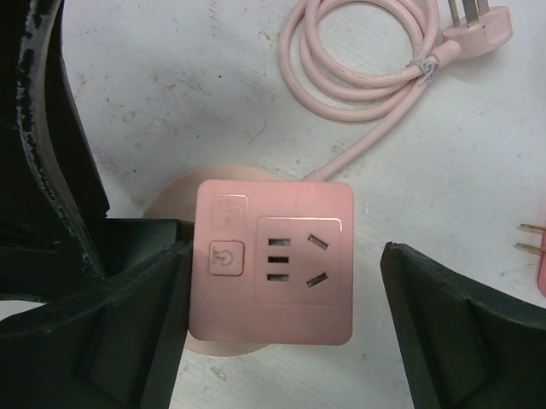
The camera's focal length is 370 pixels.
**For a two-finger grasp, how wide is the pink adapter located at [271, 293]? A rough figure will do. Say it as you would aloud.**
Six centimetres.

